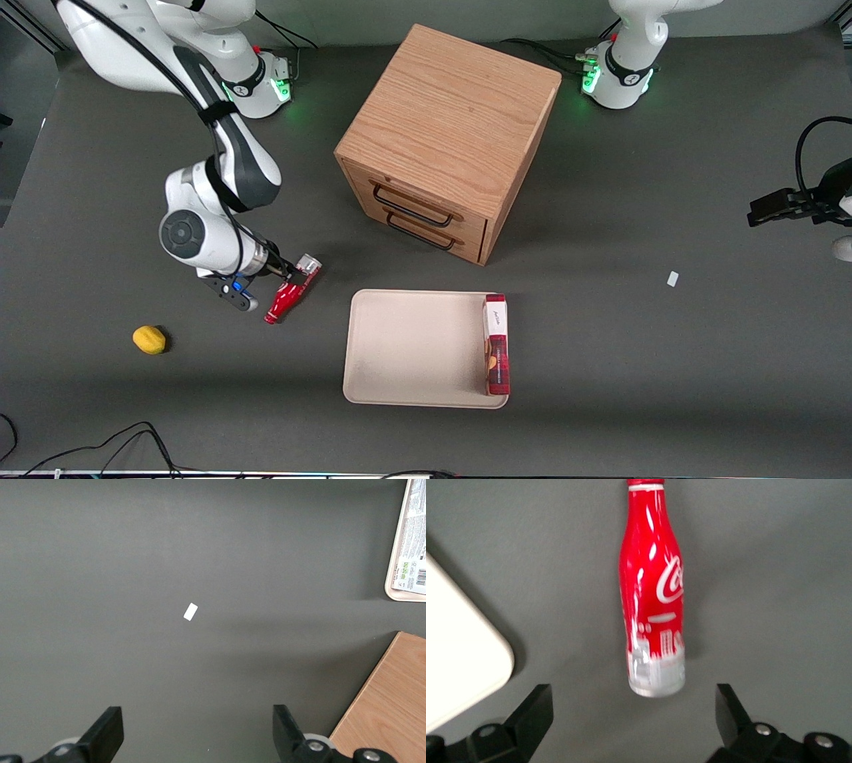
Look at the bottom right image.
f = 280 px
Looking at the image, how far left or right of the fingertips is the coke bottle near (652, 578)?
1.2 cm right.
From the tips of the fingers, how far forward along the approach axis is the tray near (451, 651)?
10.2 cm.
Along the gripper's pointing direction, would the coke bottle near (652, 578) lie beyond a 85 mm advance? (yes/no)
No.
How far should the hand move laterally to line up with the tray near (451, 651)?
17.6 cm left.
